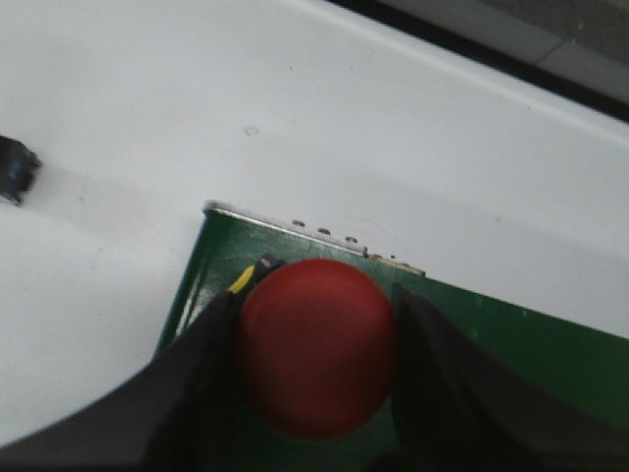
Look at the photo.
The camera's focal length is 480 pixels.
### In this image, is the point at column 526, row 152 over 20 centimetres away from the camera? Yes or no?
yes

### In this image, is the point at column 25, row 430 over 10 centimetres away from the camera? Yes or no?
yes

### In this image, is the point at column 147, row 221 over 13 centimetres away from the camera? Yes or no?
yes

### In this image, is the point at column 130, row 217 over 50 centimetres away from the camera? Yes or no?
no

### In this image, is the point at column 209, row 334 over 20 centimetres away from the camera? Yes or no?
no

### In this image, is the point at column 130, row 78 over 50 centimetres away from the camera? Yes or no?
no

